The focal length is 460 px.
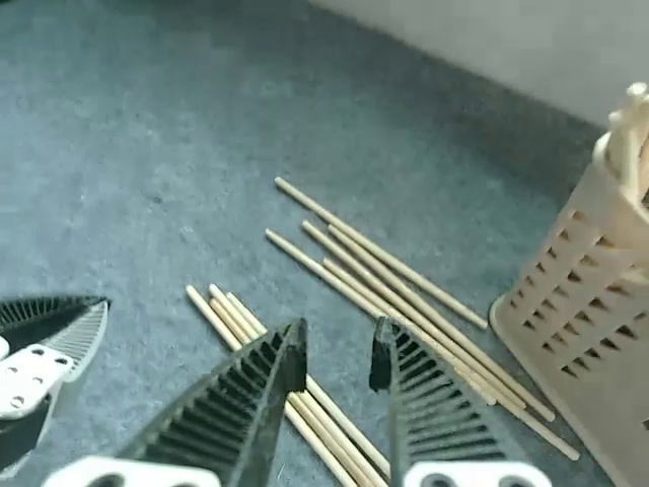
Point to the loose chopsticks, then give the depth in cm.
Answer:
[406,307], 30.6 cm

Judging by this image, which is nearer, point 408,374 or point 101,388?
point 408,374

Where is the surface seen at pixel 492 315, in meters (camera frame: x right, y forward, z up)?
(0.104, 0.304, -0.047)

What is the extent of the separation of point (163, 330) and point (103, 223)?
10.6cm

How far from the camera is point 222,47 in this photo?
0.473 metres

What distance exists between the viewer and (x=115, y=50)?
1.538 ft

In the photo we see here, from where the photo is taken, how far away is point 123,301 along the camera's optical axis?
312mm

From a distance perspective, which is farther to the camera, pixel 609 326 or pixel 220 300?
pixel 220 300

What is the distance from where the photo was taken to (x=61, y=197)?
14.24 inches

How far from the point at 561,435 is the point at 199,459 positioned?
25.4 cm

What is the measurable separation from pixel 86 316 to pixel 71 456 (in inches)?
3.51

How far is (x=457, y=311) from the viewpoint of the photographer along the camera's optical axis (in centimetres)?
30.8

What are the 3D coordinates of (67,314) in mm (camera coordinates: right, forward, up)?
(-136, 231, -35)

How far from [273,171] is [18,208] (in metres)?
0.198

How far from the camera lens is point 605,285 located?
19.7 cm

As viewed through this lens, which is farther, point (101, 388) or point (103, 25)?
point (103, 25)

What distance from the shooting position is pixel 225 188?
1.206 ft

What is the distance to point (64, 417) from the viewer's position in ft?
0.890
